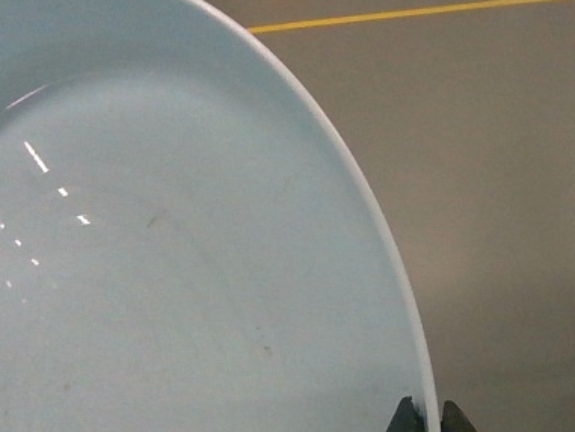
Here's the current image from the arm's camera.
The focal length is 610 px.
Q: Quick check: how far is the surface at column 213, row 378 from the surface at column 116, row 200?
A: Straight line: 45 millimetres.
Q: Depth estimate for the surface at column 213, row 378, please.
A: 123 millimetres or so.
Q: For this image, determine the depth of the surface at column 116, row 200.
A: Looks like 140 millimetres.
